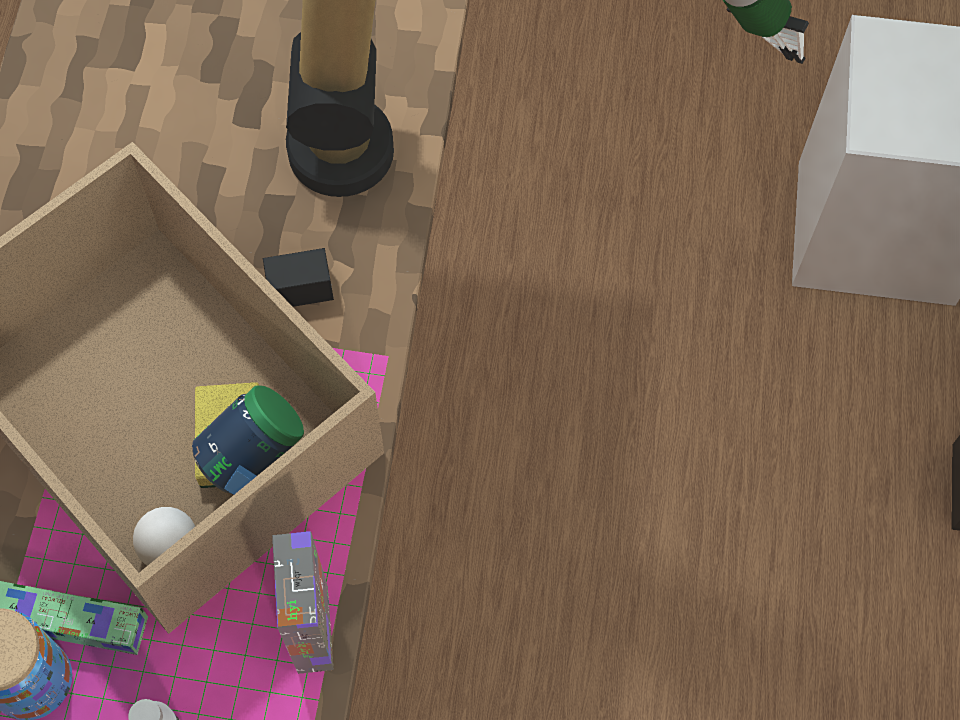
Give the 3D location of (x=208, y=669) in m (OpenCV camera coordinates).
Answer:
(-0.282, 0.321, 1.613)

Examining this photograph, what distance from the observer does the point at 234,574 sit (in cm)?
164.4

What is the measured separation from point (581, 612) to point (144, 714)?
1.159m

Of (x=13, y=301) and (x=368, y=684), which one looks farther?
(x=368, y=684)

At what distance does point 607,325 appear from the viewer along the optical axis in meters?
2.730

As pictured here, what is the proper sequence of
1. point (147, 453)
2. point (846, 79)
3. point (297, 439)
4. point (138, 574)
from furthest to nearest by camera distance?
1. point (846, 79)
2. point (147, 453)
3. point (297, 439)
4. point (138, 574)

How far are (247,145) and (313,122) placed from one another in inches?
7.32

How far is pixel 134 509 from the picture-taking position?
5.517 ft

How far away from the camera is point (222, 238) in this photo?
163.0 cm

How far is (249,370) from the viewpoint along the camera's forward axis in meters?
1.750

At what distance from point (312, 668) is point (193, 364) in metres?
0.381

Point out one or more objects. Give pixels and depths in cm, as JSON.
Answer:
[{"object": "box", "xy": [300, 276], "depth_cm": 174.7}, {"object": "cube", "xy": [239, 480], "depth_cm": 156.7}]

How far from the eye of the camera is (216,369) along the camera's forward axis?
68.93 inches

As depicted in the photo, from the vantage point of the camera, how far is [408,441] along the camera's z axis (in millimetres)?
2638

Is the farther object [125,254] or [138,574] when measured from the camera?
[125,254]

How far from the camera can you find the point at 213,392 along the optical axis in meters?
1.704

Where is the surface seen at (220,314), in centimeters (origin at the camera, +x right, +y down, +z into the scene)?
(-29.7, -5.2, 177.9)

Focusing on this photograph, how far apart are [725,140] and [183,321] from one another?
1416 millimetres
